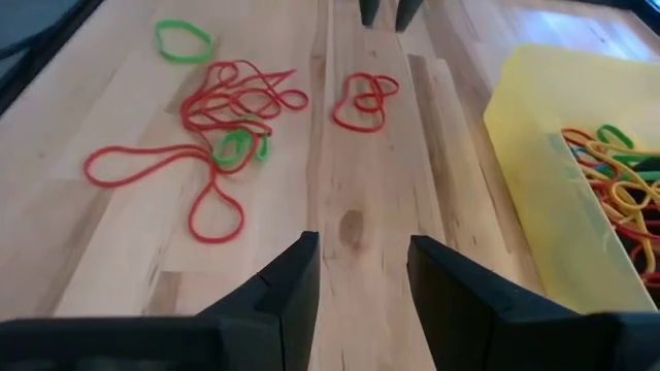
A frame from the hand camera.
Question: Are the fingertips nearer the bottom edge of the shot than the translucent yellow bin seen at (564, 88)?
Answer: Yes

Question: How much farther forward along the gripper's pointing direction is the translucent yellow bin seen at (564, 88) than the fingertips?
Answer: Approx. 8.6 inches

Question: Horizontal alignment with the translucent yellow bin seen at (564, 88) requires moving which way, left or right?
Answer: Right

